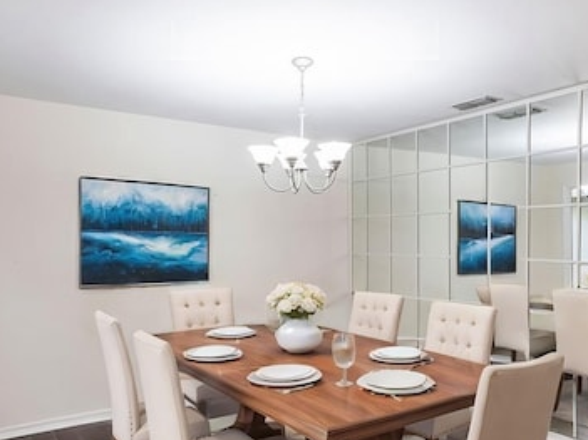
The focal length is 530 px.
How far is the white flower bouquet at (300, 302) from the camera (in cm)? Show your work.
Edge pixels: (266, 300), (326, 300)
Real size ≈ 31.4 cm
Apparent size = 326 − 266 = 60 px
Depth = focal length × real size / apparent size = 530 × 31.4 / 60 = 277.4 cm
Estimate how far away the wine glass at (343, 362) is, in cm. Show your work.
Edge pixels: (342, 331), (345, 387)
Real size ≈ 22.6 cm
Apparent size = √((345 − 342)² + (387 − 331)²) = 56 px
Depth = focal length × real size / apparent size = 530 × 22.6 / 56 = 213.9 cm
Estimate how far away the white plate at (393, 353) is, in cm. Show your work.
Edge pixels: (368, 354), (424, 354)
Real size ≈ 27.5 cm
Apparent size = 424 − 368 = 56 px
Depth = focal length × real size / apparent size = 530 × 27.5 / 56 = 260.3 cm
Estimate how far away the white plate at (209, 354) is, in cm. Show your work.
Edge pixels: (182, 353), (242, 353)
Real size ≈ 30.8 cm
Apparent size = 242 − 182 = 60 px
Depth = focal length × real size / apparent size = 530 × 30.8 / 60 = 272.1 cm
